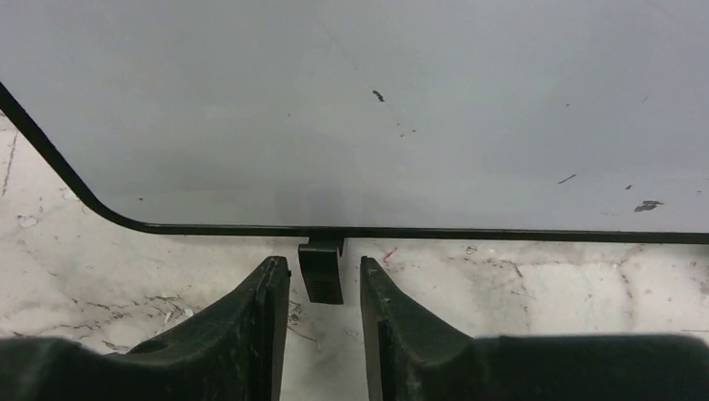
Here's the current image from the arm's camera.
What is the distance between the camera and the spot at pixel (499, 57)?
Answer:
92 millimeters
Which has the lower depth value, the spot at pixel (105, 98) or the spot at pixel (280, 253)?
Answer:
the spot at pixel (105, 98)
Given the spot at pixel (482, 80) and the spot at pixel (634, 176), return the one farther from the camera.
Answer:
the spot at pixel (634, 176)
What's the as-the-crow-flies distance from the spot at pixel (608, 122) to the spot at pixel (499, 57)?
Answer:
37 millimeters
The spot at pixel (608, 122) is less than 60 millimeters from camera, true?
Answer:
no
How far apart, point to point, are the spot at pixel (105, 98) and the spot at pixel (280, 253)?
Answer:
90 millimeters
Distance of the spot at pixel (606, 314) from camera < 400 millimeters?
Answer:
yes
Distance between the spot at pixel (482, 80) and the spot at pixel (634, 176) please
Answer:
60 millimeters
